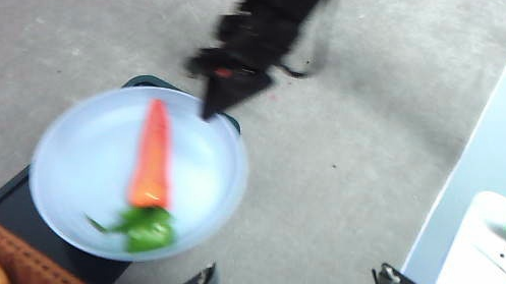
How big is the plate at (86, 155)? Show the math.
Real size ≈ 22.6 cm
Edges: (30, 173), (246, 173)
Size in pixels = 246 - 30 = 216 px
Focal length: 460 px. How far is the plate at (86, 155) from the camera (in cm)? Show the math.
Distance from the camera = focal length × real size / size in pixels = 460 × 22.6 / 216 = 48.1 cm
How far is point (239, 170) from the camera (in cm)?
52.9
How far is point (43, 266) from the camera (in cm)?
39.1
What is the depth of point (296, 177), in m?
0.555
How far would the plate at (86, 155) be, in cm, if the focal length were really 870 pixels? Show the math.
Distance from the camera = focal length × real size / size in pixels = 870 × 22.6 / 216 = 91.0 cm
